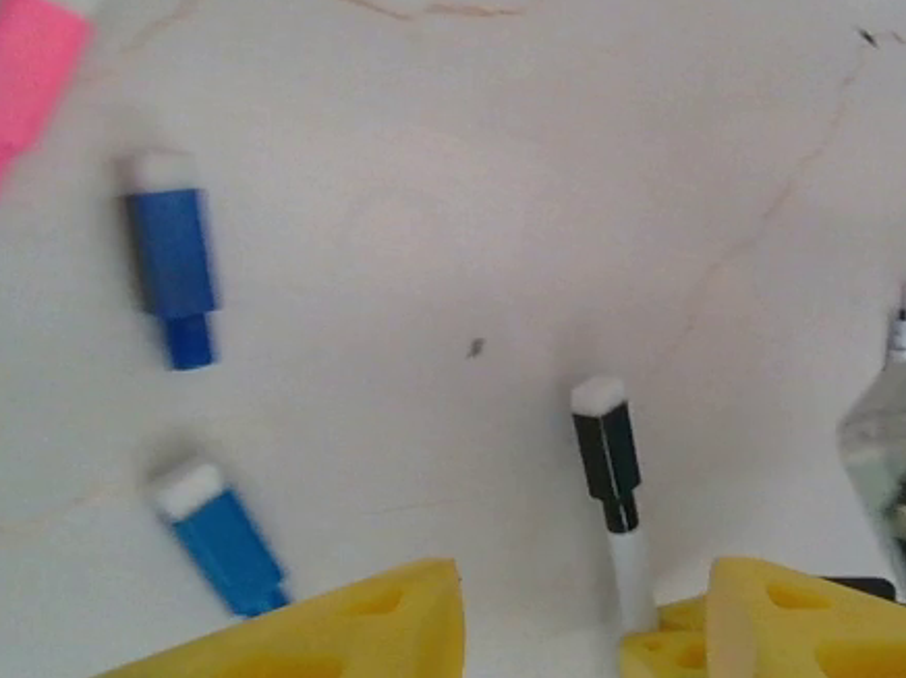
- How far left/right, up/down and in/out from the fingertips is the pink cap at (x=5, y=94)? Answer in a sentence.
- To touch the pink cap at (x=5, y=94), the robot must shift its gripper 9.3 cm left, 4.5 cm up and 6.0 cm forward.
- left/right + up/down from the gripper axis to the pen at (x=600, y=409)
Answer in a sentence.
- To center the pen at (x=600, y=409) on the tool axis, the gripper moves 0.5 cm right and 4.1 cm down.
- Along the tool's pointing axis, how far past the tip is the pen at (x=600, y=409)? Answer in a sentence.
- The along-axis distance from the fingertips to the pen at (x=600, y=409) works out to 10.1 cm.
